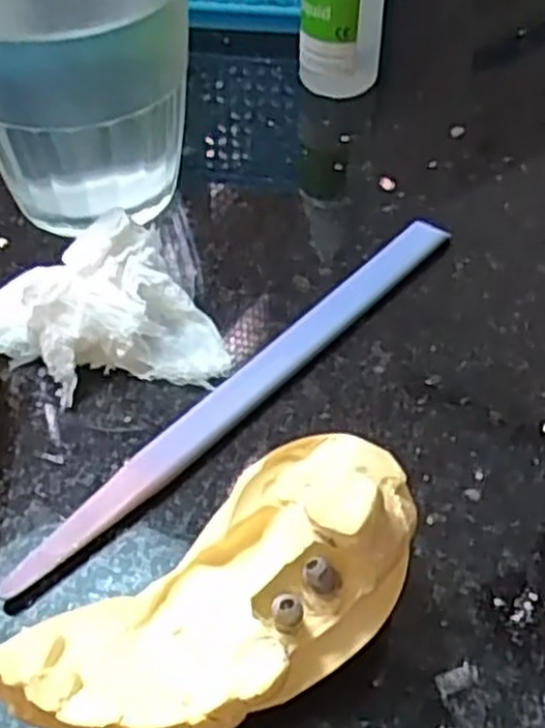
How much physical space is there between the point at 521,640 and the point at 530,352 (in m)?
0.07

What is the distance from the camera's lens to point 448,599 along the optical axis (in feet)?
0.48

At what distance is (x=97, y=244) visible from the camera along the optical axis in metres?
0.19

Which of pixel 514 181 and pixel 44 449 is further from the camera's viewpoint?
pixel 514 181

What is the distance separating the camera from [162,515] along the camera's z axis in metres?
0.16

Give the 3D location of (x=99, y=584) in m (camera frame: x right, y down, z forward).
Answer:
(-0.032, 0.041, 0.149)

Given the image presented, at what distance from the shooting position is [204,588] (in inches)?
5.33

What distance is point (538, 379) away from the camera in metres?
0.18

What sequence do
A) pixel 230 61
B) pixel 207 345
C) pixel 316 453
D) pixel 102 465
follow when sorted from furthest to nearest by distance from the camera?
pixel 230 61 → pixel 207 345 → pixel 102 465 → pixel 316 453

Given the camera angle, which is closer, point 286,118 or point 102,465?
point 102,465

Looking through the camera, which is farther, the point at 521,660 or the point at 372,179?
the point at 372,179

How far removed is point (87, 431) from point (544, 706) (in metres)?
0.10

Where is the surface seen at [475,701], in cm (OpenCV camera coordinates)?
(3.3, 5.6, 13.5)

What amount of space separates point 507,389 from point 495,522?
0.04m

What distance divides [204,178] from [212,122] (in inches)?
0.97

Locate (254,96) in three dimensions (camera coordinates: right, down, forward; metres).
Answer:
(-0.007, -0.101, 0.318)

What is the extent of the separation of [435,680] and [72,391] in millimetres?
94

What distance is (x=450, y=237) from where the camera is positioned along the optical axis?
0.705 feet

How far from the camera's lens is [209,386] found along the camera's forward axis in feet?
0.60

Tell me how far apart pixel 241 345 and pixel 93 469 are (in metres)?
0.05

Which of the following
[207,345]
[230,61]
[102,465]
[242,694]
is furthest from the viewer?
[230,61]

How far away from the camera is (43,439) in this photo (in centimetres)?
17.3

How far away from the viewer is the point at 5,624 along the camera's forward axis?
5.62 inches
